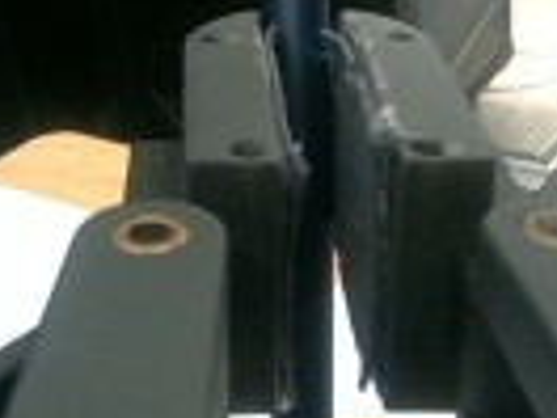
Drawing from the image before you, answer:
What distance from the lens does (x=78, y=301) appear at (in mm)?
66

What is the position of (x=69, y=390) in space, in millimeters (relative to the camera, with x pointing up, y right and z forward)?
(-11, -13, 59)

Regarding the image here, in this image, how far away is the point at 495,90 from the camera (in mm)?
2186

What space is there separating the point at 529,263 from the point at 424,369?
0.019 metres

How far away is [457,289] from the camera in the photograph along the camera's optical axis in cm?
8.3

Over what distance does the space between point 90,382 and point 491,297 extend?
0.033 metres

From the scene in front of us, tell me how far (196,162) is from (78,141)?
0.569 m

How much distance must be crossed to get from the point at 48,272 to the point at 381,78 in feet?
1.307

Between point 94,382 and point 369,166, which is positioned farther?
point 369,166

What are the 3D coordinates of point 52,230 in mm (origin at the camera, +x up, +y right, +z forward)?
(-11, -124, 500)

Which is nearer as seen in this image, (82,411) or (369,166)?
(82,411)

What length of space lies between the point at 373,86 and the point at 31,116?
4.806 feet

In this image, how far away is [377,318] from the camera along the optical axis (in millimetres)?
85

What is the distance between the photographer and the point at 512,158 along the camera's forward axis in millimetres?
1907

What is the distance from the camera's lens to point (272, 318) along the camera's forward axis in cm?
8.6

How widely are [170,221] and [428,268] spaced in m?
0.023

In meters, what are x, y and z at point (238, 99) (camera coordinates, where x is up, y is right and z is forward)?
(0.011, -0.004, 0.090)

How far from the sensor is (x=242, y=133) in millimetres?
85

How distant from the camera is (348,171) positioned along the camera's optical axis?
0.314 feet

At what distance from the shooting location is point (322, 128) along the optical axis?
0.106 metres
